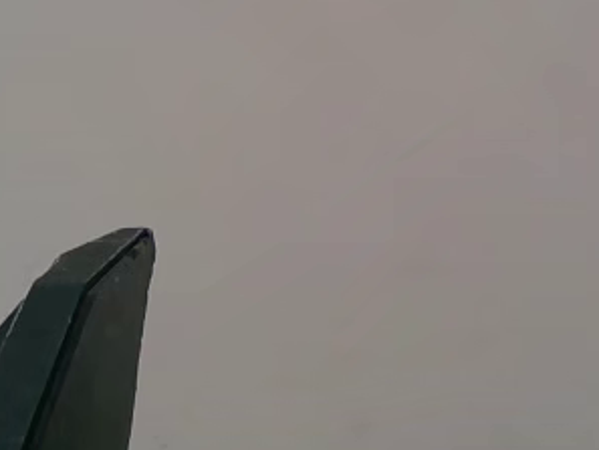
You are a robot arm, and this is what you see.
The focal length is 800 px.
- How far does the spot at <279, 101> lie from the point of view of this shot? [cm] Digits only.
= 28.7
- Compute the depth of the spot at <204, 231> in camera coordinates. [cm] Digits only.
= 24.1
- Which is at less depth: the spot at <362, 331> or the spot at <128, 154>?
= spot at <362, 331>
- What's the camera's distance to the spot at <357, 317>? [cm] Digits only.
= 22.1
- What's the straight distance from the spot at <362, 331> over to the spot at <339, 65>? [cm] Digits only.
= 12.6
- From the viewpoint of this shot, is the spot at <339, 65> under 70 centimeters away?
= yep
- distance camera the spot at <43, 23>
[cm] Digits only.
= 31.2
- Kindly provide the distance between the spot at <279, 101> and the spot at <128, 154>. [cm] Digits only.
= 5.9
